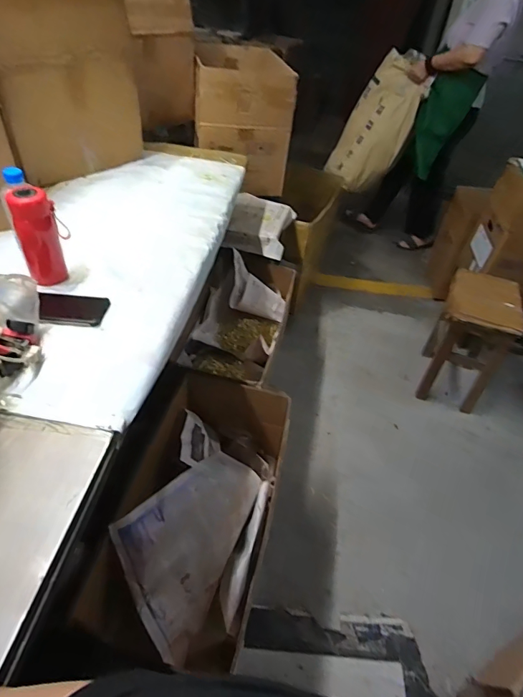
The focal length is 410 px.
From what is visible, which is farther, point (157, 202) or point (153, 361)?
point (157, 202)

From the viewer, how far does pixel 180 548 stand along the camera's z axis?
2.832ft

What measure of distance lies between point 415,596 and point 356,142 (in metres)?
2.280

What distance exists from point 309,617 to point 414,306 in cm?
163.8

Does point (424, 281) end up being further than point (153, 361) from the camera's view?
Yes

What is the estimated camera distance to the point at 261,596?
3.736ft

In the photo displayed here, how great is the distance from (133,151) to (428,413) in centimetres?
147.2

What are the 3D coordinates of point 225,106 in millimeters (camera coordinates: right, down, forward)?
(-132, -882, 1485)

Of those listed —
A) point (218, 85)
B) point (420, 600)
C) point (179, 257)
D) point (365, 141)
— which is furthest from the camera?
point (365, 141)

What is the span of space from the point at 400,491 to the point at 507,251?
106.5 cm

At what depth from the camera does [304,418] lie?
1388mm

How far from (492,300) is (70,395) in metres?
1.534

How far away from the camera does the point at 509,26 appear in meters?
1.821

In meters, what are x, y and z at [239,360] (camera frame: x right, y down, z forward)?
(-0.072, 0.039, 1.345)

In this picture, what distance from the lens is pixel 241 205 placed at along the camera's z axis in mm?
1631

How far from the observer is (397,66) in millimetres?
2145

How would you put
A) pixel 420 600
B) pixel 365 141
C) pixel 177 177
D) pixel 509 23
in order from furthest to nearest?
pixel 365 141 > pixel 509 23 > pixel 177 177 > pixel 420 600

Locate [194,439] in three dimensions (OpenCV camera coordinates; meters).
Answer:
(-0.170, 0.232, 1.034)

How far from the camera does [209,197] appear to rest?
120.5 centimetres

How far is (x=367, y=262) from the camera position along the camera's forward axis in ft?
8.154

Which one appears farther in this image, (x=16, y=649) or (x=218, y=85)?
(x=218, y=85)

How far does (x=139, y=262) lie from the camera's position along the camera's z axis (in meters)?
0.909

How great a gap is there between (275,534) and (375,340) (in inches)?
47.82
